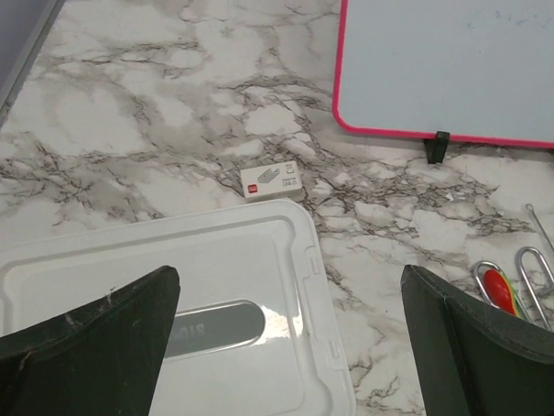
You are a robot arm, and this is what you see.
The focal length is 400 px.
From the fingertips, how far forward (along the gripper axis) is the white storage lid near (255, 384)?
1.0 in

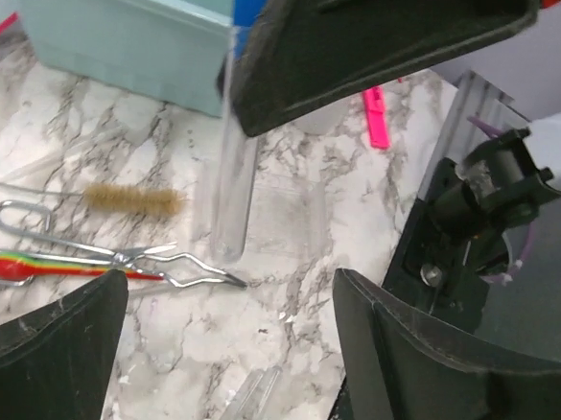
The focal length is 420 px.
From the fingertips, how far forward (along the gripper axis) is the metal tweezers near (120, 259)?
5.5 in

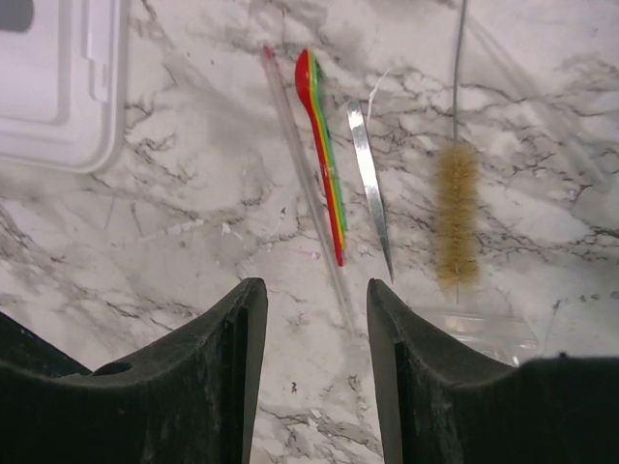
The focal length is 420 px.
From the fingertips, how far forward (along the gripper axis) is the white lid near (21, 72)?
8.0 in

